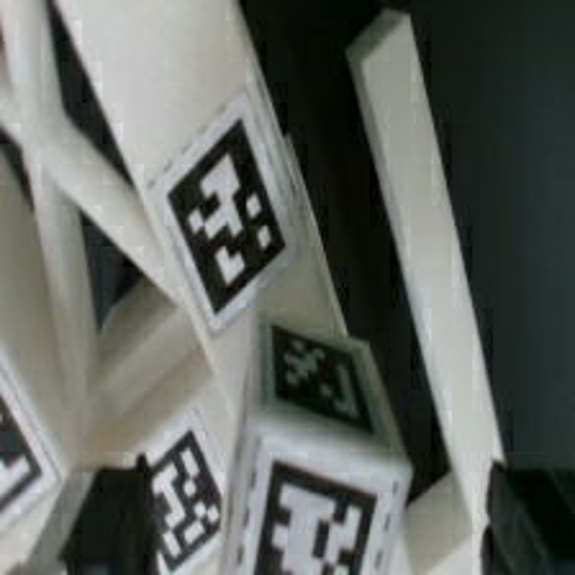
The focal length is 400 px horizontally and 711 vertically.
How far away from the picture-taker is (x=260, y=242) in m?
0.101

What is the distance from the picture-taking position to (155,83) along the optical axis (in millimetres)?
89

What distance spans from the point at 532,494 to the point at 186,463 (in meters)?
0.083

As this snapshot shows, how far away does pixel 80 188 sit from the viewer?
0.342 feet

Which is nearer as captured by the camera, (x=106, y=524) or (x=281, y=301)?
(x=106, y=524)

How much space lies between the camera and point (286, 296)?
4.10 inches

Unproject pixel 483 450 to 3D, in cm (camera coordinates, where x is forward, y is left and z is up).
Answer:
(20.6, -9.7, -4.8)

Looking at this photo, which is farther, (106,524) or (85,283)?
(85,283)

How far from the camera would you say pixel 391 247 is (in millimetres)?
199

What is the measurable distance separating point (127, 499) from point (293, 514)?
0.030m

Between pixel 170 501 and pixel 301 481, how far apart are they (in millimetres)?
54

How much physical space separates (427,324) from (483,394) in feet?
0.121

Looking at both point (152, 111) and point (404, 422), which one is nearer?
point (152, 111)

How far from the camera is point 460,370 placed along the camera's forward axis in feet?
0.647

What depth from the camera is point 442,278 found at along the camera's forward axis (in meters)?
0.188

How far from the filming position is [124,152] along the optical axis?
9.3cm

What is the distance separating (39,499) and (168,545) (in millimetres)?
35

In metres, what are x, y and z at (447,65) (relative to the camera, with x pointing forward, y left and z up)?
(0.189, -0.072, 0.057)

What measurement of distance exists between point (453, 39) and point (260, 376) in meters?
0.151

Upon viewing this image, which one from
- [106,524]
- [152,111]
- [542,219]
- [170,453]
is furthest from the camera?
[542,219]

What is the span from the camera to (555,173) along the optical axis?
0.671ft

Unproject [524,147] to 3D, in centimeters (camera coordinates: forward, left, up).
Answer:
(20.0, -11.4, 3.7)

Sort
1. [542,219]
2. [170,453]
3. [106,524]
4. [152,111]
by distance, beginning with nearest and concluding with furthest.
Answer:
[106,524], [152,111], [170,453], [542,219]
